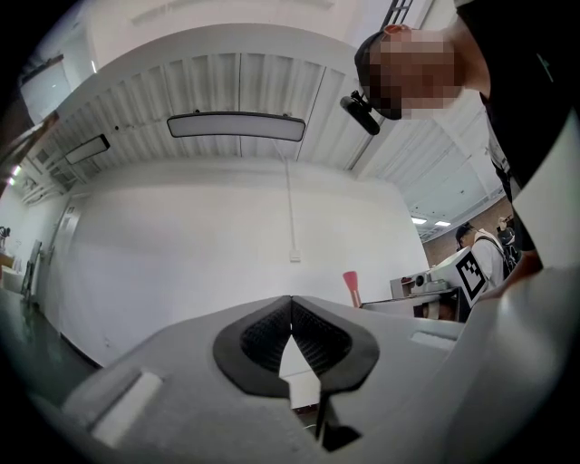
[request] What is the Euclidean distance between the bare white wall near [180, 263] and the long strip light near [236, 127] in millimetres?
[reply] 1277
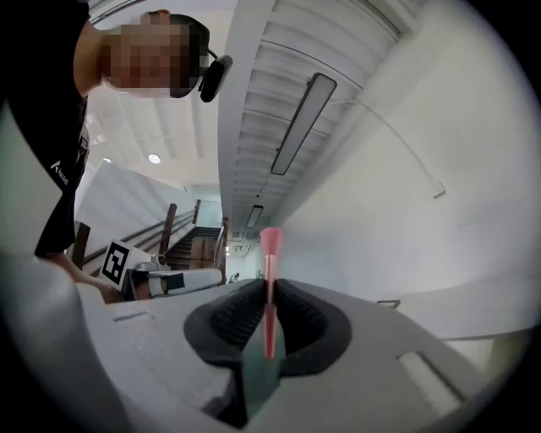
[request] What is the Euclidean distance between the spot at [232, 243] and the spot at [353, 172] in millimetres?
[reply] 4608
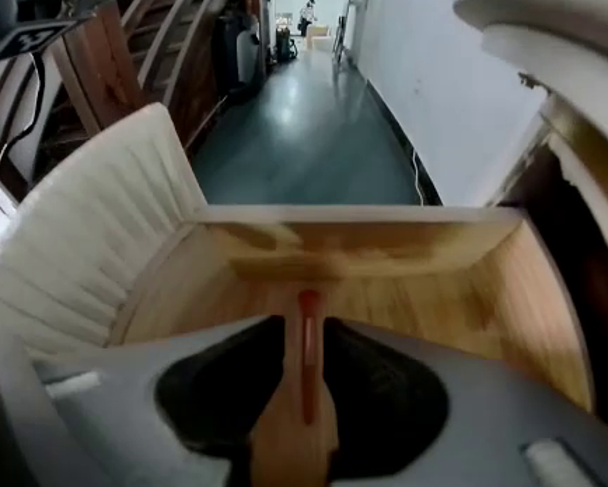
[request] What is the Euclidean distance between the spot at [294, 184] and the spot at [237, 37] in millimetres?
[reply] 1332
